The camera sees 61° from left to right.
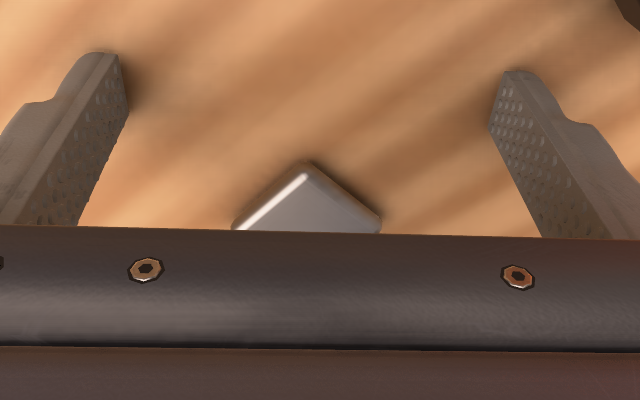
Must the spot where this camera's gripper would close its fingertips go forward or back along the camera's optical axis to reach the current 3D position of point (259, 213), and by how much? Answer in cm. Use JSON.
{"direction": "forward", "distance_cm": 1.9}

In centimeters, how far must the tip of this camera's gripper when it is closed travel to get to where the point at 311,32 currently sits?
1.8

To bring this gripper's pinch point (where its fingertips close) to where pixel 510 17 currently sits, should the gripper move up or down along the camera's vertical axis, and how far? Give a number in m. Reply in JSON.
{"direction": "up", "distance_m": 0.018}

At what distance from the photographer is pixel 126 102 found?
6.30 inches

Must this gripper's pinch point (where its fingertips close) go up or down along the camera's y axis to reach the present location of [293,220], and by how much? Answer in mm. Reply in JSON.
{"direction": "down", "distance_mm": 39}

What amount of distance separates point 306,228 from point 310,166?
0.024m

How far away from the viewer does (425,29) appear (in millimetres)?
149

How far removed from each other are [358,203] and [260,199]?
0.108ft

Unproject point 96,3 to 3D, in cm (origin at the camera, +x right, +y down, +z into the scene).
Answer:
(-5.9, -5.2, 14.2)

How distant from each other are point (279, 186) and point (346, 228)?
0.092ft

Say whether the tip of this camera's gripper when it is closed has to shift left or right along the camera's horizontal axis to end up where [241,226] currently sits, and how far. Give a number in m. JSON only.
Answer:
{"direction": "left", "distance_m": 0.025}

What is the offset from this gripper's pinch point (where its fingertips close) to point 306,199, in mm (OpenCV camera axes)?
(-2, 32, 16)

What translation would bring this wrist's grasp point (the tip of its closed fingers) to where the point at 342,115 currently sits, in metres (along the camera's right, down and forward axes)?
(0.009, 0.006, 0.005)

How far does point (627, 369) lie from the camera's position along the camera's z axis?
0.208ft

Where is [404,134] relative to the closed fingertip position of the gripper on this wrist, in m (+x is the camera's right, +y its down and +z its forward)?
(0.029, 0.011, 0.010)

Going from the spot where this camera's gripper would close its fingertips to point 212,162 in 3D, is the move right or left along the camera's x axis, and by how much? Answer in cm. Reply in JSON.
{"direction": "left", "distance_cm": 3.3}

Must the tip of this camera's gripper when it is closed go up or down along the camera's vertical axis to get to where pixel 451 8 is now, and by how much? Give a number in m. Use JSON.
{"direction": "up", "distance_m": 0.020}

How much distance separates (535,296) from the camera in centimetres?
7.2

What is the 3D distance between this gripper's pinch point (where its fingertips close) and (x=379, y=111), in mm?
21

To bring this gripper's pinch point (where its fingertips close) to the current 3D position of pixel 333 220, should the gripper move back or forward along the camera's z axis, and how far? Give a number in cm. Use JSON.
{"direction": "forward", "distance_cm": 2.2}
